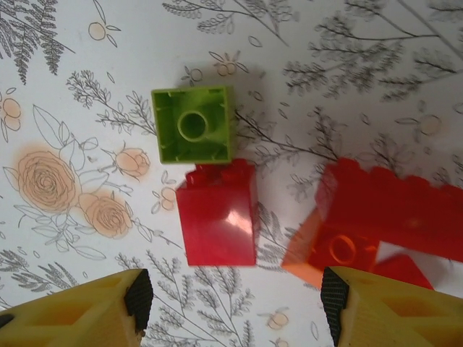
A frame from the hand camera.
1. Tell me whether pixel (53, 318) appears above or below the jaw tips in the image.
below
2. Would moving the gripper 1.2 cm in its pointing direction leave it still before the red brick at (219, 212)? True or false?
true
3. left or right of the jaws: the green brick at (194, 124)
left
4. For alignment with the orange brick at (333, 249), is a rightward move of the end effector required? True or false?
true
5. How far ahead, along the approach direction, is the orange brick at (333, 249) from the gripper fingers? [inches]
1.2 in
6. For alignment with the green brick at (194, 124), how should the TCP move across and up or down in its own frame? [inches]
0.7 in to the left and 1.5 in up
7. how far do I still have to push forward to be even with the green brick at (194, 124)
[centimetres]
5.3 cm
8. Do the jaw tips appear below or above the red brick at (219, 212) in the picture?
below
